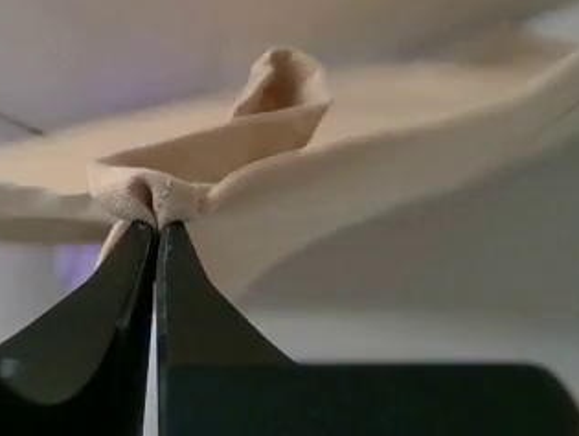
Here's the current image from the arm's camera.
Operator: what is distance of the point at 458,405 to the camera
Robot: ~0.035 m.
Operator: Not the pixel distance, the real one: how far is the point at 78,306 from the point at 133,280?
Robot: ~0.013 m.
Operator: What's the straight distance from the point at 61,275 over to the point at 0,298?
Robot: ~0.092 m.
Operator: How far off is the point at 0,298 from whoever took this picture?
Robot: ~0.990 m.
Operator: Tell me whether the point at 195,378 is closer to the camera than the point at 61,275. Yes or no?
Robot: Yes.
